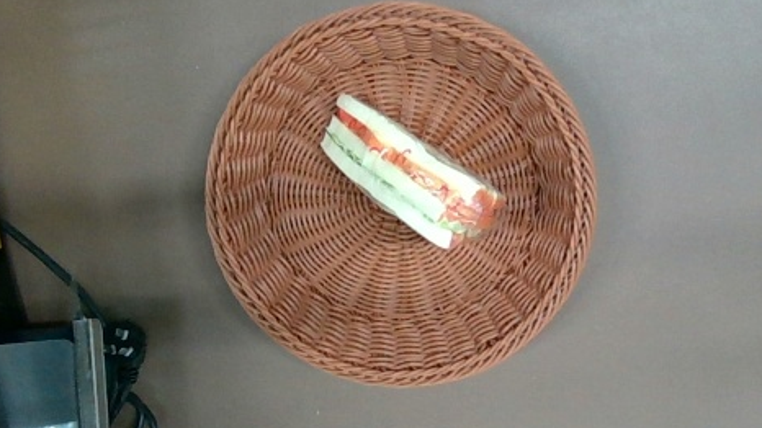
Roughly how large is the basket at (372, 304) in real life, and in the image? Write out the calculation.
Physical size ≈ 28.8 cm
Edges: (206, 193), (594, 193)
Apparent size = 594 − 206 = 388 px
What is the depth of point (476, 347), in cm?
50.7
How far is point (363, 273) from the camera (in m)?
0.529
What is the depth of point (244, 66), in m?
0.507
